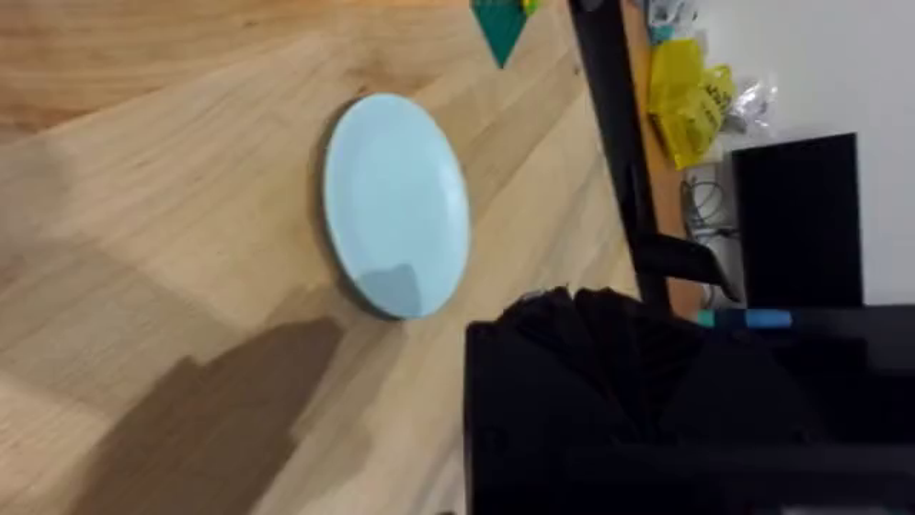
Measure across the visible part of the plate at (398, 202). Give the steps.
Physical span ~ 11.4 cm
Edges: (393, 95), (393, 319)
Span in pixels = 319 - 95 = 224 px
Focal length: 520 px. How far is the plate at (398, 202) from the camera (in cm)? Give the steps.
Depth = focal length * physical span / span in pixels = 520 * 11.4 / 224 = 26.5 cm
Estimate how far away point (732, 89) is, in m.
1.748
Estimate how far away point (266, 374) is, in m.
0.198
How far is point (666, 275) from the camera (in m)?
1.112
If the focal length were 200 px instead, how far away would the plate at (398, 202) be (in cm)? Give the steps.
Depth = focal length * physical span / span in pixels = 200 * 11.4 / 224 = 10.2 cm
